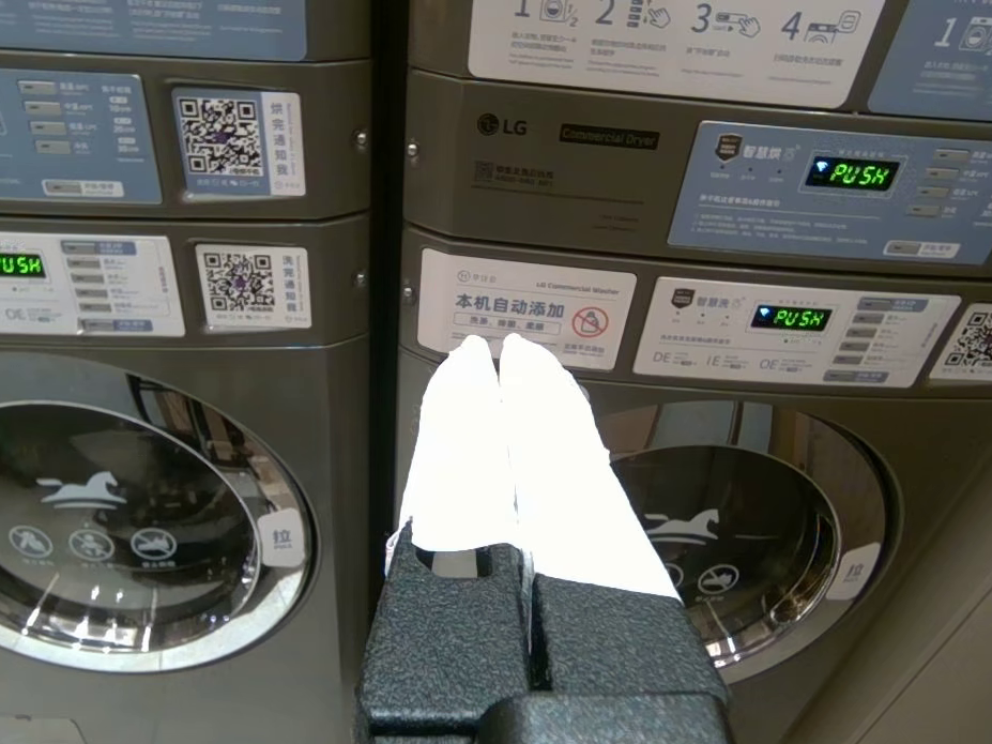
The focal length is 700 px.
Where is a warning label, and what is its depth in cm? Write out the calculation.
Location: (491, 298)
Opposite edges: (419, 298), (621, 323)
Size in the image = √((621 - 419)² + (323 - 298)²) = 204 px
Physical size ≈ 18.7 cm
Depth = focal length · physical size / size in the image = 700 · 18.7 / 204 = 64.2 cm
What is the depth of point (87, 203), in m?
0.59
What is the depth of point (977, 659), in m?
1.01
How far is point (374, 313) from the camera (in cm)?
73.2
